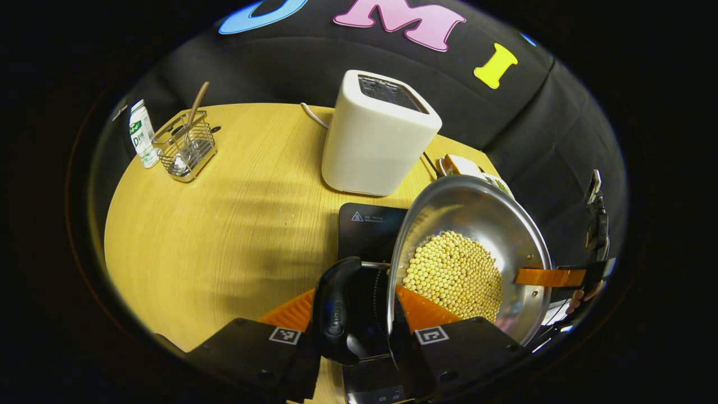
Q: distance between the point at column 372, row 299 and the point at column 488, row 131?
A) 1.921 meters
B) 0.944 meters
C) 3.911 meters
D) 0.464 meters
B
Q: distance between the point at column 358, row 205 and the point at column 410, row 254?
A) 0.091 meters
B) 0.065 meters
A
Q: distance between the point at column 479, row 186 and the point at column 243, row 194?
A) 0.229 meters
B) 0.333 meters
B
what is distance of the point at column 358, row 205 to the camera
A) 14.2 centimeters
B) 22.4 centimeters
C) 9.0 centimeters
B
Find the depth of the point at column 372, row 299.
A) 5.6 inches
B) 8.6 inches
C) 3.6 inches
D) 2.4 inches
A
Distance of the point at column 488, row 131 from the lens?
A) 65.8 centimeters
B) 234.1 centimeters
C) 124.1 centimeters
A
